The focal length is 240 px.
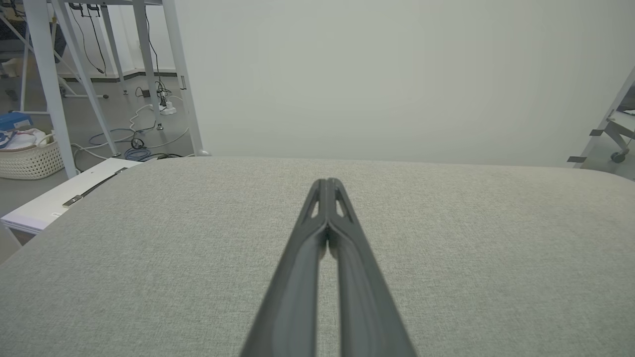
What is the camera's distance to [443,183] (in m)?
0.398

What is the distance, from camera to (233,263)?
9.84 inches

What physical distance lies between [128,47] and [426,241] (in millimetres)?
3220

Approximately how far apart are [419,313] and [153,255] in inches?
10.81

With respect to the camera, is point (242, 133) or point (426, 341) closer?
point (426, 341)

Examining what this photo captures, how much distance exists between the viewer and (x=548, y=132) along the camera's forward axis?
0.683 m

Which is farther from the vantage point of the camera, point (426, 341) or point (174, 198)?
point (174, 198)

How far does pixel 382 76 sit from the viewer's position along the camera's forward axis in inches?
23.94

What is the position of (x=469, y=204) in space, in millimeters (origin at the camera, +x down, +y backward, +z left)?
(50, -346, -219)

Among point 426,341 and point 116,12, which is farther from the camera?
point 116,12

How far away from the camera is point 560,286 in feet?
0.776

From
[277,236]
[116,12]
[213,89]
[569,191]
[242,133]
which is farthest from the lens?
[116,12]

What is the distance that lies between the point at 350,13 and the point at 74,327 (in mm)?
661

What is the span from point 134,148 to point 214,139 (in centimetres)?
85.2

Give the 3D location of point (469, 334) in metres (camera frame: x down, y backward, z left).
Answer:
(0.140, -0.198, -0.128)

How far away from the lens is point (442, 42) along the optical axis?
22.34 inches

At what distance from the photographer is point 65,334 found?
186 millimetres

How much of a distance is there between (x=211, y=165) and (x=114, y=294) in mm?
245

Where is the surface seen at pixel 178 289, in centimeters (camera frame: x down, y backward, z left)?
(11.4, -22.4, 13.1)

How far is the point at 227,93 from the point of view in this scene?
638 mm

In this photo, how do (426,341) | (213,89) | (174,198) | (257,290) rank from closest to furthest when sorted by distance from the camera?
1. (426,341)
2. (257,290)
3. (174,198)
4. (213,89)

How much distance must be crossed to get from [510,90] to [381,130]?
1.140 ft

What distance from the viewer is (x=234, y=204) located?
32.9cm
